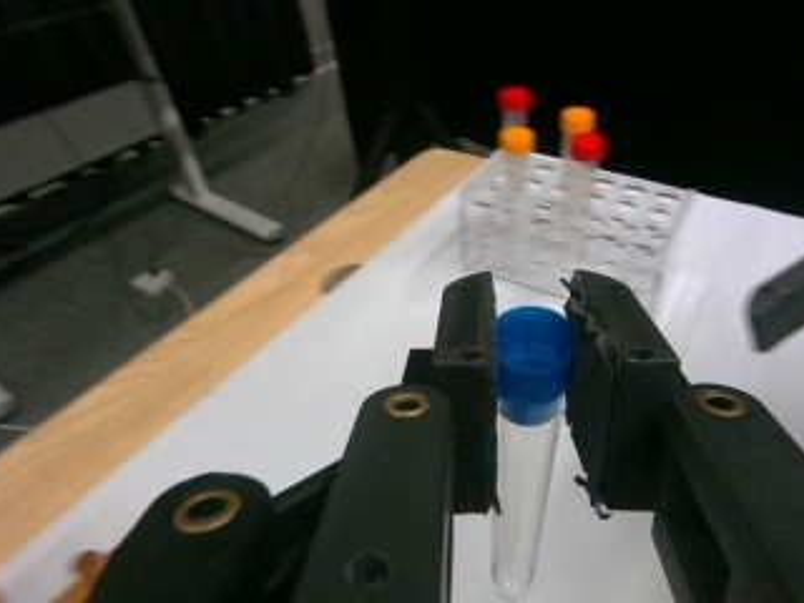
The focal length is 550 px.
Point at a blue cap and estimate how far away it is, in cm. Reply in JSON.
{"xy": [533, 330], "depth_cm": 9.5}
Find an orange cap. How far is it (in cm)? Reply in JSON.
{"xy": [513, 134], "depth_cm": 36.1}
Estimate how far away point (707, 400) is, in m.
0.072
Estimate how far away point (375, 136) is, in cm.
151.5
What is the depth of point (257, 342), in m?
0.421
